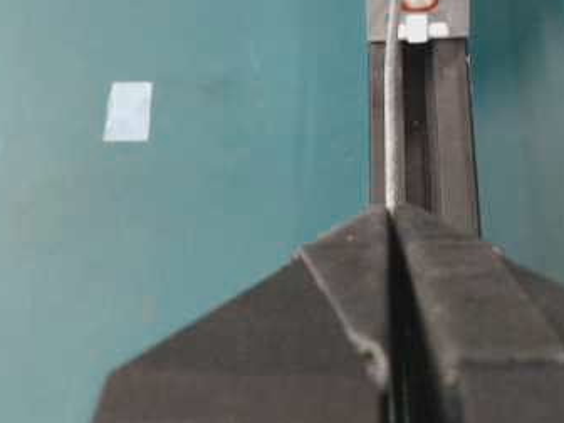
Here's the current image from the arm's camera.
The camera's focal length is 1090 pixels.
Is the surface at (484, 277) nearer the camera than the surface at (501, 202), or is it the reverse?
surface at (484, 277)
Estimate depth: the surface at (15, 402). Give it in inches.
8.8
So how far is the surface at (185, 135) from the surface at (15, 402) in inches?
2.8
Distance, the surface at (484, 277) to the surface at (49, 101) in inches?
6.8
Please compare the surface at (487, 104) and the surface at (428, 113) and say which is nearer to the camera.
surface at (428, 113)
Check whether the distance from the camera to the surface at (185, 135) is below 5 inches. Reply YES or NO.
NO
The surface at (428, 113) and the surface at (487, 104): distance in inches?
1.8
